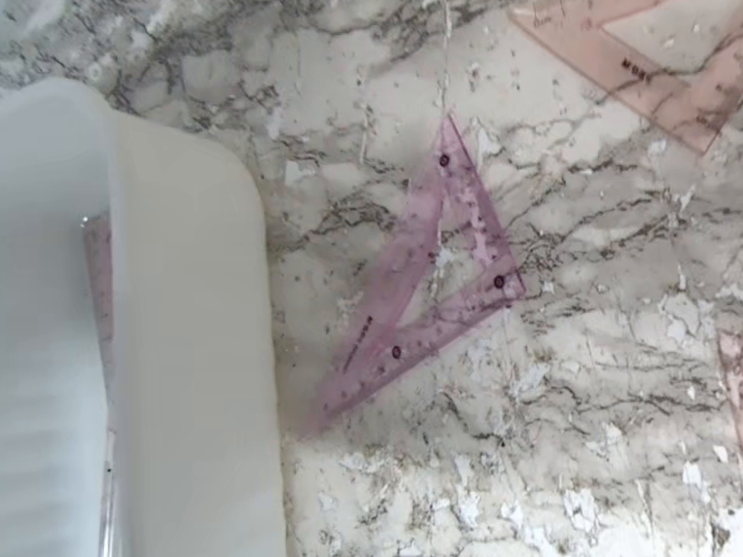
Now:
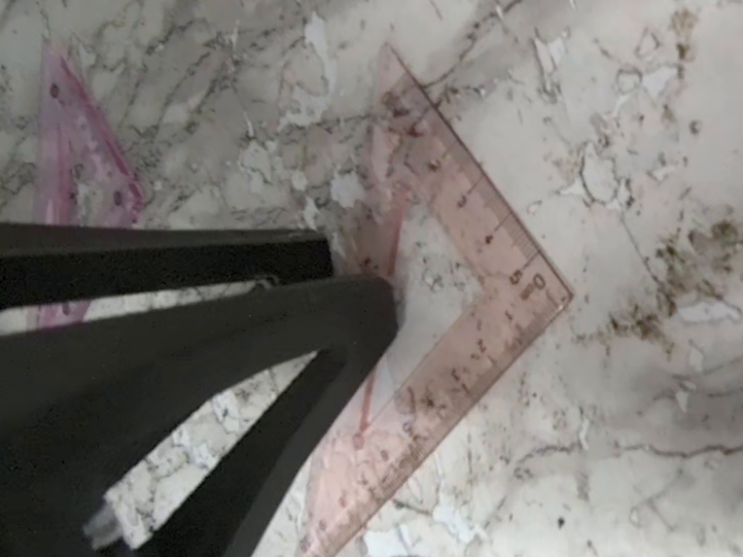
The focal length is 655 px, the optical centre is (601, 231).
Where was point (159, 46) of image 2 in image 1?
[586, 170]
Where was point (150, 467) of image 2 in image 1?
[462, 526]
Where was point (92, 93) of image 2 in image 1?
[485, 177]
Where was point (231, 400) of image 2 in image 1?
[588, 502]
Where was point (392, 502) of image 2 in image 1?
out of view
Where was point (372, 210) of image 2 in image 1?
out of view
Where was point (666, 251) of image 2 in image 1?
out of view
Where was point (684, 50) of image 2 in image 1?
out of view
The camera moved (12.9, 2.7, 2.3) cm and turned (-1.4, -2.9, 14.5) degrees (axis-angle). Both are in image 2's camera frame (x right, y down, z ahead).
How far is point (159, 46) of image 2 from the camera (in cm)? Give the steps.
Same point in image 1: (586, 170)
Lens distortion: small, but non-square pixels can throw off triangulation
Estimated depth ~ 19.0 cm
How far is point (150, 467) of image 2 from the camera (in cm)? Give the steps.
Same point in image 1: (462, 526)
Lens distortion: small, but non-square pixels can throw off triangulation
Estimated depth ~ 20.4 cm
